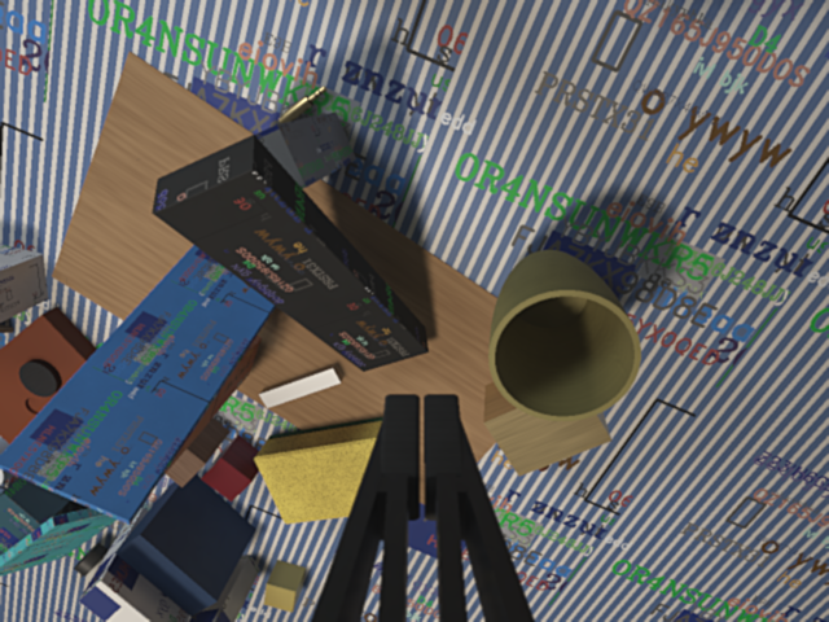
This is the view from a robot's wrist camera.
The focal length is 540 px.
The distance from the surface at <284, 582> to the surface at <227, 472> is 14.3 centimetres.
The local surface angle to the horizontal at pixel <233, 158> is 51 degrees.
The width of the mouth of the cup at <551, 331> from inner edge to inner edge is 7.4 centimetres.
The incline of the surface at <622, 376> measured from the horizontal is 88 degrees.
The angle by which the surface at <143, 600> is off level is 61 degrees.
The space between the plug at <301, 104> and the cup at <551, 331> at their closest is 17.2 centimetres.
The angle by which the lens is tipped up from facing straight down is 25 degrees.
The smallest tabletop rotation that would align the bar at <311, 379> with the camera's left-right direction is 25 degrees.
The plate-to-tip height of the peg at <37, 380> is 0.7 centimetres.
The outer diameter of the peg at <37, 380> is 3.5 centimetres.
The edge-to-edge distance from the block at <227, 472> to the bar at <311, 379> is 5.3 centimetres.
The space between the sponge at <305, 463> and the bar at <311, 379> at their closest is 3.2 centimetres.
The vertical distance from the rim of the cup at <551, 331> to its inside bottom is 10.1 centimetres.
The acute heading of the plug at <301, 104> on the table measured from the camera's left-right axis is 34 degrees.
